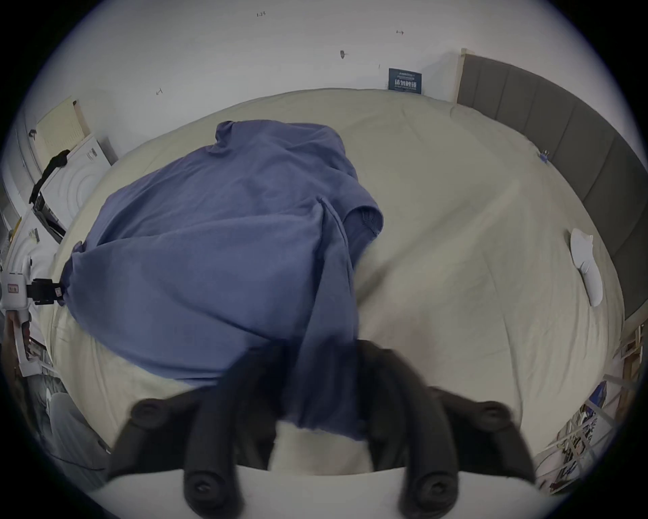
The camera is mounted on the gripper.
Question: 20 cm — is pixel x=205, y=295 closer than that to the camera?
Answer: Yes.

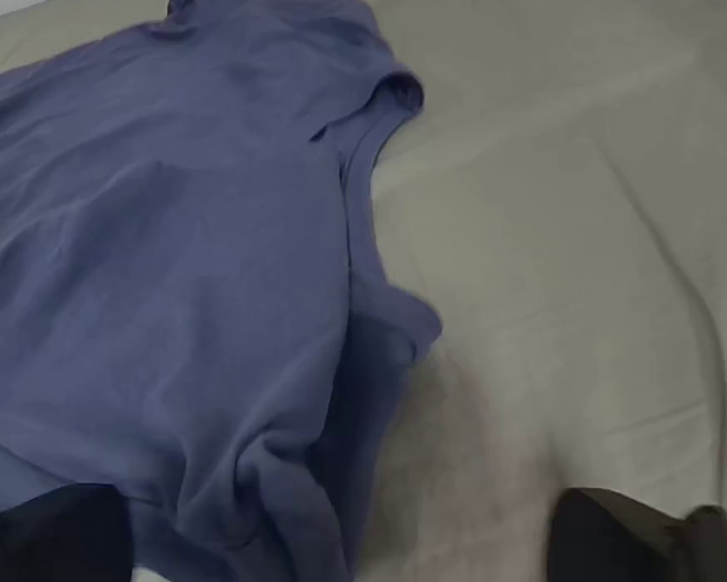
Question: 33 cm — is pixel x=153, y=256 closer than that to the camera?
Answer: Yes.

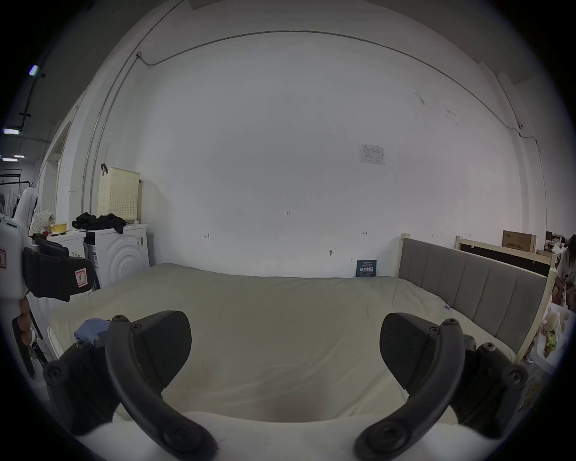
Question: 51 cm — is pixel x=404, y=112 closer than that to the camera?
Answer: No.

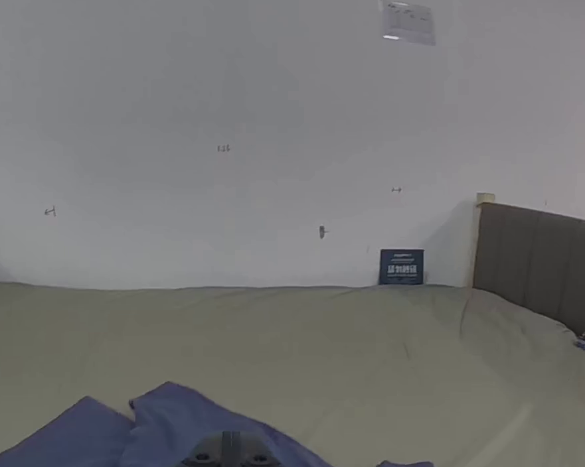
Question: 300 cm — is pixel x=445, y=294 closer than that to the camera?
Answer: Yes.

